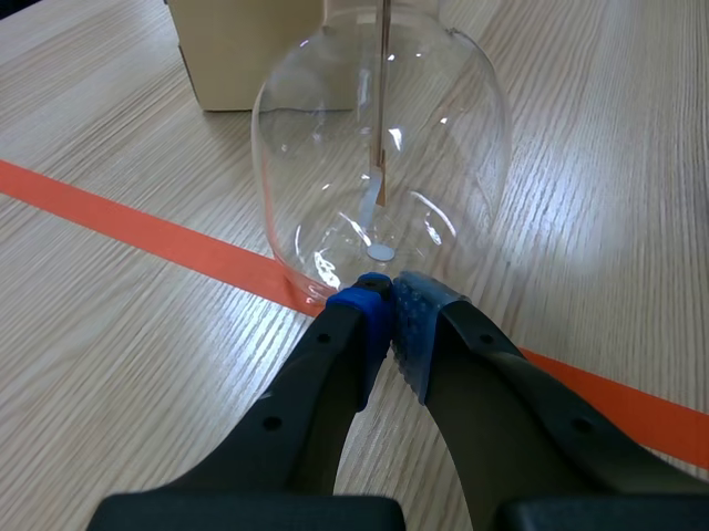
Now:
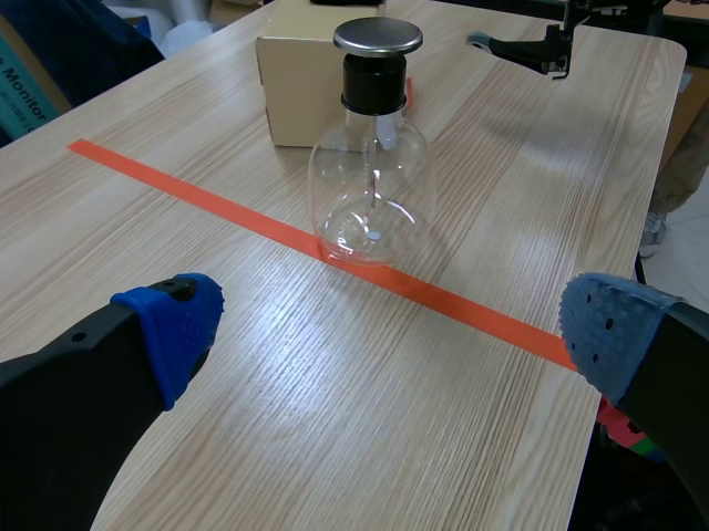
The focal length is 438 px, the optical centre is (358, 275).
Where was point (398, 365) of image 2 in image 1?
out of view
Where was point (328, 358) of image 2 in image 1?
out of view
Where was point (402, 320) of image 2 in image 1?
hidden
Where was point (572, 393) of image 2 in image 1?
out of view
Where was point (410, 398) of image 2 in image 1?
out of view
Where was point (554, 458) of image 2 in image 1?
out of view
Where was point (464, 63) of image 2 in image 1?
out of view
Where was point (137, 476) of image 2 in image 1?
out of view
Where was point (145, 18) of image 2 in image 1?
out of view
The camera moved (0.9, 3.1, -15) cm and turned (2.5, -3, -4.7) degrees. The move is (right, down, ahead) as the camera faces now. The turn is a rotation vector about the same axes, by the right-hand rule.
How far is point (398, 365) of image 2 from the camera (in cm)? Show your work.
In image 1: out of view, so can't triangulate
Depth ≈ 27.3 cm
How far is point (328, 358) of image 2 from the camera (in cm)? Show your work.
In image 1: out of view, so can't triangulate
Depth ≈ 27.8 cm
